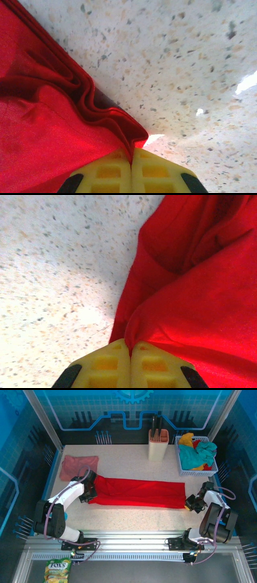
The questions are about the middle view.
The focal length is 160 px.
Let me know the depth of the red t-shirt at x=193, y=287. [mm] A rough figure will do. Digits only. 120
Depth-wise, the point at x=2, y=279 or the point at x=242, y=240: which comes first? point at x=242, y=240
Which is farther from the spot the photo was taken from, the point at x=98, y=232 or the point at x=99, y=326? point at x=99, y=326
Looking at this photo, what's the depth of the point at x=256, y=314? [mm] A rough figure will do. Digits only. 125
